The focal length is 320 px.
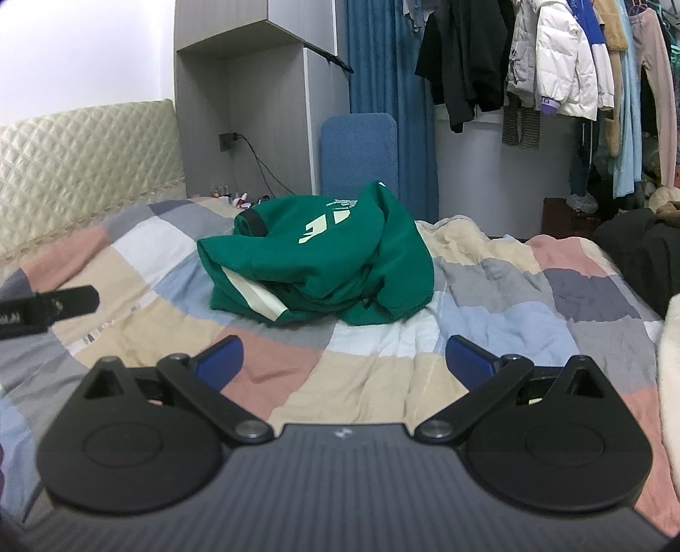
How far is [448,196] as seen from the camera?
2296mm

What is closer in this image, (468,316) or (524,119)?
(468,316)

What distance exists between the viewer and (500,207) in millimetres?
2220

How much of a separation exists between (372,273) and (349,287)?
0.045 meters

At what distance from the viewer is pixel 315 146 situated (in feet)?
4.857

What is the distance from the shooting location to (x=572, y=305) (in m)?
0.451

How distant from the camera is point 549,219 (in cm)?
201.2

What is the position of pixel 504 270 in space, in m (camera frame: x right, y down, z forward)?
(0.308, 0.011, 0.554)

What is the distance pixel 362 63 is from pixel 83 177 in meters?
1.932

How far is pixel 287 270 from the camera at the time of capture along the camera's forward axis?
47.6cm

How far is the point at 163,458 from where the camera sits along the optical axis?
42 millimetres

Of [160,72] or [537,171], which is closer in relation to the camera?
[160,72]

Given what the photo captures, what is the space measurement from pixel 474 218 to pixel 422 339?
2.133 meters

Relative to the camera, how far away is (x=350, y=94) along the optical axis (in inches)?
79.34

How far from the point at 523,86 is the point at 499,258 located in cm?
121.7

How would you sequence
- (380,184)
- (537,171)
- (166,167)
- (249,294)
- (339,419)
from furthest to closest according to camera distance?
(537,171) > (166,167) > (380,184) > (249,294) > (339,419)

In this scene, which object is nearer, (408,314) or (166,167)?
(408,314)

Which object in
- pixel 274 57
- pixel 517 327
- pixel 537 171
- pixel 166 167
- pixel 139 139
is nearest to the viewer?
pixel 517 327

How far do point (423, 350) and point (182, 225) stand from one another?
680 millimetres

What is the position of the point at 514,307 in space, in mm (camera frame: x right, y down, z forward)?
(274, 69, 455)

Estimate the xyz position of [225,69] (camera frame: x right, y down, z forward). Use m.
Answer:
(-0.635, -1.041, 1.357)

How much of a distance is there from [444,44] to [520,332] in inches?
52.19

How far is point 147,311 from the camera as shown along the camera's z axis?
0.546 meters
